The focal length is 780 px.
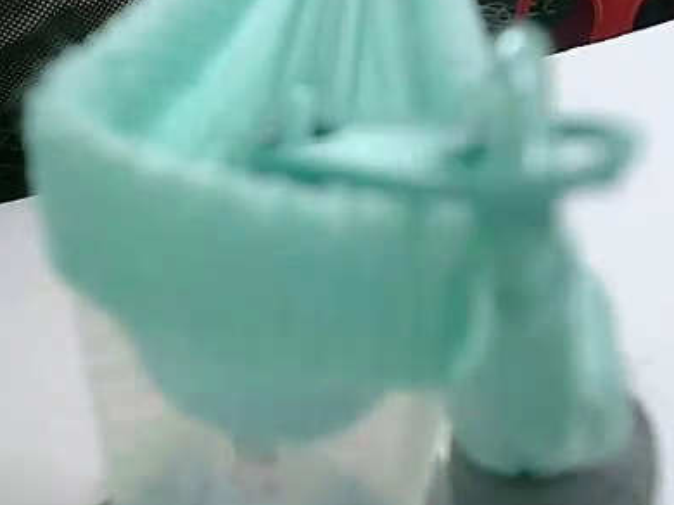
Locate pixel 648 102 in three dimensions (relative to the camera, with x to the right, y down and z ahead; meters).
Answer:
(0.190, -0.091, 0.507)

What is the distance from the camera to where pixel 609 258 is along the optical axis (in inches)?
14.91

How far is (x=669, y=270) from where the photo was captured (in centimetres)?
37.3

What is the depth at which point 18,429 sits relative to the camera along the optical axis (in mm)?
277

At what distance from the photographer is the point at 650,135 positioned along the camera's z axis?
473mm

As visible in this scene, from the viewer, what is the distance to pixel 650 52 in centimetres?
56.5

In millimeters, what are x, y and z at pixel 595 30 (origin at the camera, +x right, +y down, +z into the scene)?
(491, -421, 1580)

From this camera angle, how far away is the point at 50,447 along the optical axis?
27.2 centimetres

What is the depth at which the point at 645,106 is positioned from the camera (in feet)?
1.648

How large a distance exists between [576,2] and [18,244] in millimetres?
1440

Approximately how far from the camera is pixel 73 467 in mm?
266

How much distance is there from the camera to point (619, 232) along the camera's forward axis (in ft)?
1.301

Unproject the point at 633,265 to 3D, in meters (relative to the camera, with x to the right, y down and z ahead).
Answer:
(0.137, 0.007, 0.375)
